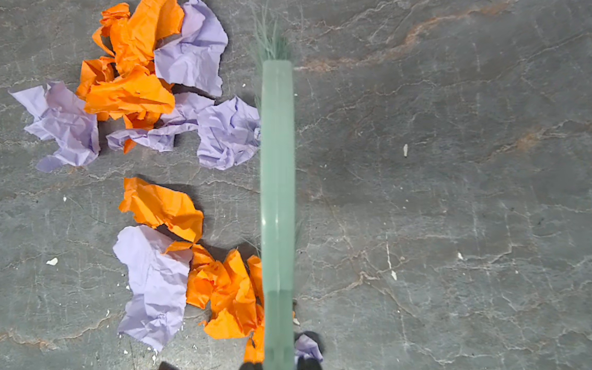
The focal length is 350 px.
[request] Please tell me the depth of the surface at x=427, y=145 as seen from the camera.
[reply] 27.4 cm.
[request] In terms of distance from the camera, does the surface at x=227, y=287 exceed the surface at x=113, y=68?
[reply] No.
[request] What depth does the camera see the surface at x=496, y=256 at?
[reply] 25.9 cm.
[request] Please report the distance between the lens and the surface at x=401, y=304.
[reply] 26.4 cm.
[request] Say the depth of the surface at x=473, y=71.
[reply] 27.6 cm.
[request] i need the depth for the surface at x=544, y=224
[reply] 25.7 cm.
